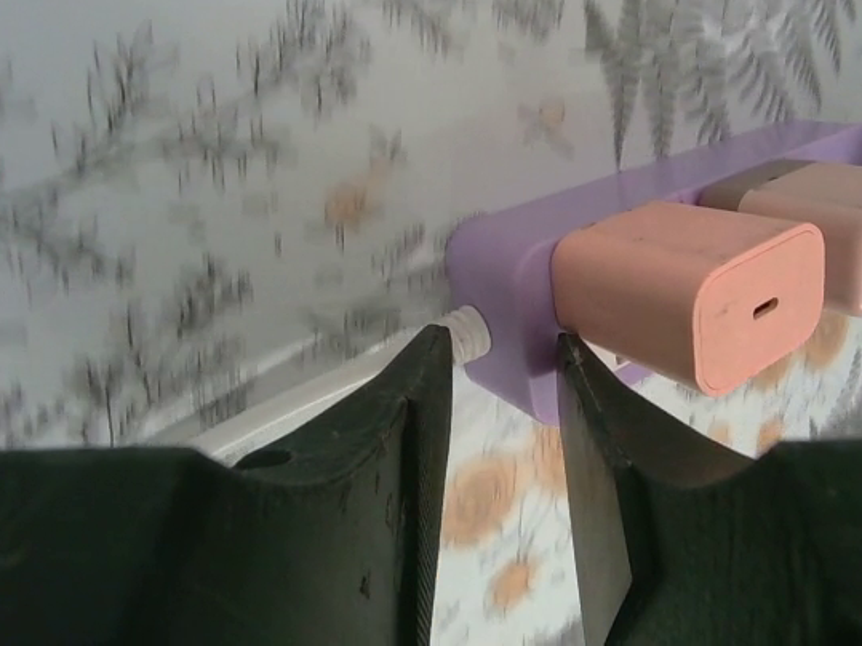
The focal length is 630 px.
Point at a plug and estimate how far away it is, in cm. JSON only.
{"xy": [698, 293], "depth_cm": 11.1}
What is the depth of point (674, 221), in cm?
13.9
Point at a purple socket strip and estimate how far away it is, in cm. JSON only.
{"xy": [501, 250], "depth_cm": 14.6}
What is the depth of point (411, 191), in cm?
15.5
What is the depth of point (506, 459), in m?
0.191
